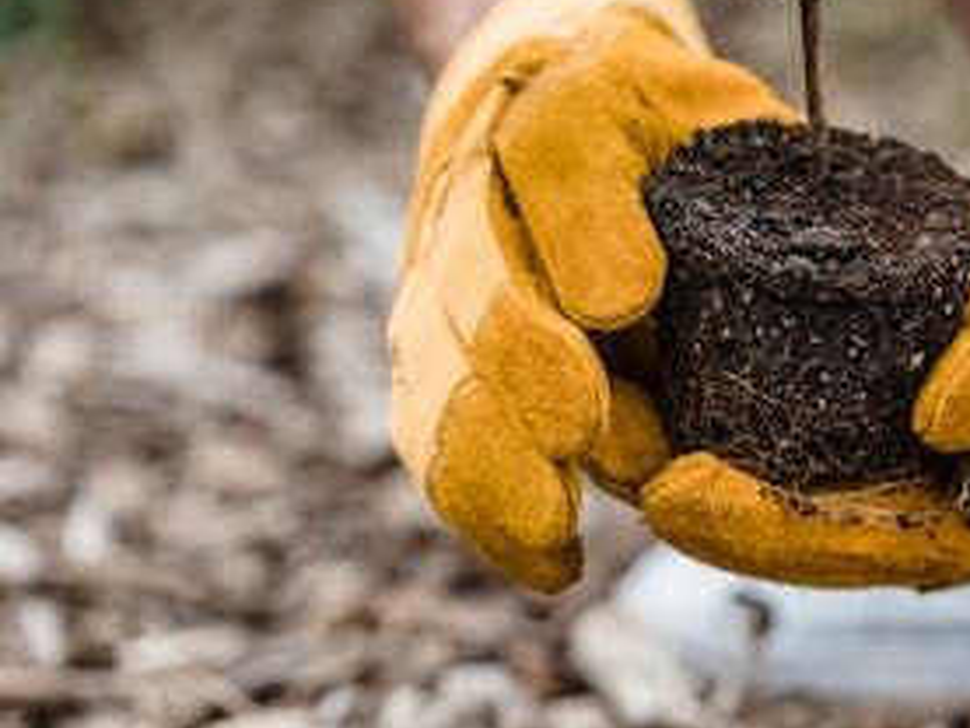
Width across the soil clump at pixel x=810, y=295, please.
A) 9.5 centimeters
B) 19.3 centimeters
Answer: A
